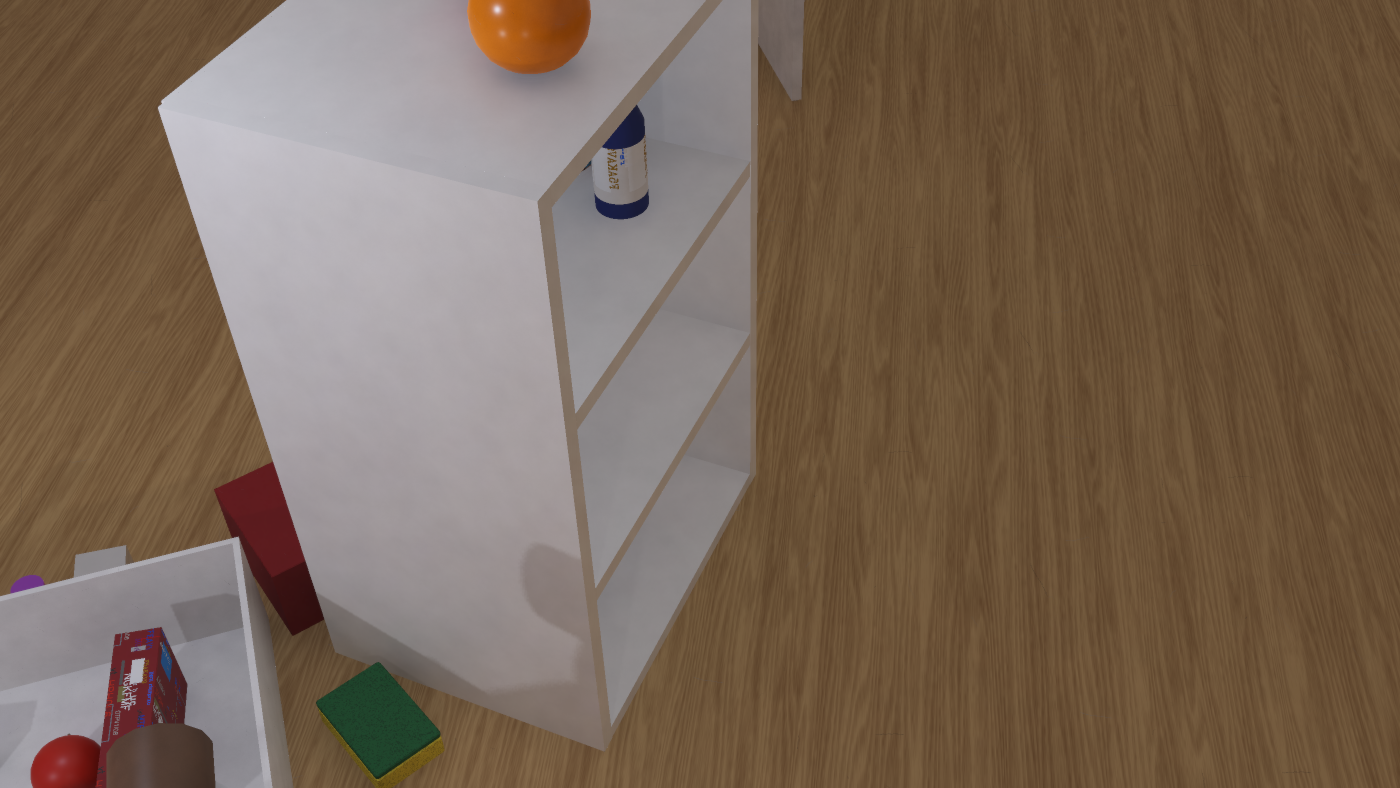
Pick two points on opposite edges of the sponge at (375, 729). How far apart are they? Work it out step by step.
Real size ≈ 7.0 cm
Opposite edges: (347, 752), (412, 700)
Size in pixels = √((412 - 347)² + (752 - 700)²) = 83 px
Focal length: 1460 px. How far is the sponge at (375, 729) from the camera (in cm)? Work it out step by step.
Distance from the camera = focal length · real size / size in pixels = 1460 · 7.0 / 83 = 123.1 cm
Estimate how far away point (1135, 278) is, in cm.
174.8
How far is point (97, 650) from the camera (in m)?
1.357
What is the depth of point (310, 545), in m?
1.265
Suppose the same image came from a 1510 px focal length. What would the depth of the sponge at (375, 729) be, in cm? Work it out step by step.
Distance from the camera = focal length · real size / size in pixels = 1510 · 7.0 / 83 = 127.3 cm
